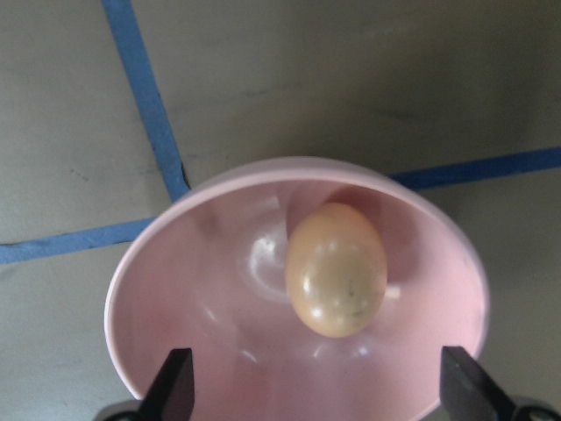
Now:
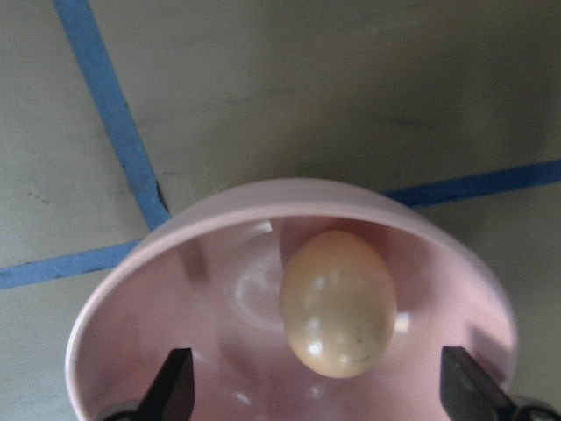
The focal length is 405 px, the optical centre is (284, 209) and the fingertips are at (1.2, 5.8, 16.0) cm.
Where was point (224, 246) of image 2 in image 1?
[238, 220]
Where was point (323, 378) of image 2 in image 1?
[322, 338]
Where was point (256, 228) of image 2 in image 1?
[265, 203]
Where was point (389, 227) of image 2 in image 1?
[380, 193]
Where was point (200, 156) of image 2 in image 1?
[219, 141]
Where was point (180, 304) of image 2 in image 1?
[197, 271]
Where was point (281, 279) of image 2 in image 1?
[286, 251]
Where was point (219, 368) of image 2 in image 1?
[231, 333]
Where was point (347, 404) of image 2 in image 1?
[345, 369]
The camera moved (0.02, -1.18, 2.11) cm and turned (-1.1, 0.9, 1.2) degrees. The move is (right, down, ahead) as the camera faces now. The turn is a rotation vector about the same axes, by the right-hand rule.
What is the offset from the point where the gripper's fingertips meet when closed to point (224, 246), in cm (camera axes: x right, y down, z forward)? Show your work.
In image 1: (238, 220)
Lens distortion: small
With the camera's turn undone = (238, 220) rotated by (1.1, -0.9, -1.2) degrees = (232, 213)
Parallax in y = 213 - 246 = -33 px
Pixels from centre = 213 - 209 = 4 px
Depth = (focal length · move down - pixels from centre · move ahead) / parallax = (405 · (-1.18) - 4 · 2.11) / (-33) = (-477.9 - 8.44) / (-33) = -486.34 / (-33) = 14.7 cm
Right of the camera = (x - centre x) · depth / focal length = (224 - 284) · 14.7 / 405 = -2.2 cm
Down from the camera = (y - centre y) · depth / focal length = (246 - 209) · 14.7 / 405 = 1.3 cm
Offset = (right, down, depth) - fingertips = (-2.2, 1.3, 14.7) - (1.2, 5.8, 16.0) = (-3.4, -4.5, -1.3) cm
Between the fingers? no
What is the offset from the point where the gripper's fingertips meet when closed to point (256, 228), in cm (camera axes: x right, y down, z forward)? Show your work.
In image 1: (265, 203)
Lens distortion: small
With the camera's turn undone = (265, 203) rotated by (1.1, -0.9, -1.2) degrees = (258, 196)
Parallax in y = 196 - 228 = -32 px
Pixels from centre = 196 - 209 = -13 px
Depth = (focal length · move down - pixels from centre · move ahead) / parallax = (405 · (-1.18) - (-13) · 2.11) / (-32) = (-477.9 - (-27.43)) / (-32) = -450.47 / (-32) = 14.1 cm
Right of the camera = (x - centre x) · depth / focal length = (256 - 284) · 14.1 / 405 = -1.0 cm
Down from the camera = (y - centre y) · depth / focal length = (228 - 209) · 14.1 / 405 = 0.7 cm
Offset = (right, down, depth) - fingertips = (-1.0, 0.7, 14.1) - (1.2, 5.8, 16.0) = (-2.2, -5.1, -1.9) cm
Between the fingers? no
